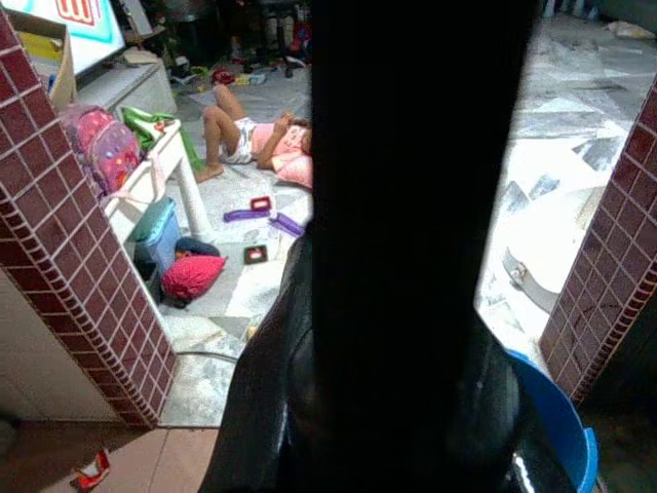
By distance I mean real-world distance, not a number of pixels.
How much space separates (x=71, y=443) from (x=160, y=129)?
74.2 cm

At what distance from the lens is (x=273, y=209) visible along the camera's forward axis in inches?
57.33

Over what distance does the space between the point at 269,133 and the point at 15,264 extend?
1224mm

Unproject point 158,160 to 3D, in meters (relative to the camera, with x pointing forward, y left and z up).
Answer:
(0.992, 0.415, 0.203)

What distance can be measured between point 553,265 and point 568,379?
338 mm

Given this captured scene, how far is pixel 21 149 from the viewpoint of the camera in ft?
1.781

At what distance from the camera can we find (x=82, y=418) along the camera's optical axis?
0.870 metres

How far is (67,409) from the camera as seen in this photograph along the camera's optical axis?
850 millimetres

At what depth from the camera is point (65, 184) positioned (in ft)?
2.050

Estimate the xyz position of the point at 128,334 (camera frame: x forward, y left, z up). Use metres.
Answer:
(0.783, 0.384, -0.169)

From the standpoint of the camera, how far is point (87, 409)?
0.842 metres

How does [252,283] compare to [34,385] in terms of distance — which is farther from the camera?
[252,283]

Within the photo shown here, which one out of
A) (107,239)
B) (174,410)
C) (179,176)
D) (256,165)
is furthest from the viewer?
(256,165)

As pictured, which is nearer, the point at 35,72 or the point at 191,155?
the point at 35,72

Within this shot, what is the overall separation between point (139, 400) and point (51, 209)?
1.376 ft

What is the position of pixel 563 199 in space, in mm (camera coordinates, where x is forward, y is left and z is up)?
(1149, -643, 126)

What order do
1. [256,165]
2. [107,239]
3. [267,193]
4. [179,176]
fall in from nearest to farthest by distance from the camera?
[107,239] → [179,176] → [267,193] → [256,165]

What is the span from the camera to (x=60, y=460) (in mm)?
828

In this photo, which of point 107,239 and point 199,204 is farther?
point 199,204

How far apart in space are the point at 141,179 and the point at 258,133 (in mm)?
839

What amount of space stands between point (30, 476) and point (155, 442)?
0.235m

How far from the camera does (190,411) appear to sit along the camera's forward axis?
2.924 ft

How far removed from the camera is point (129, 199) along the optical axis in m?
0.878
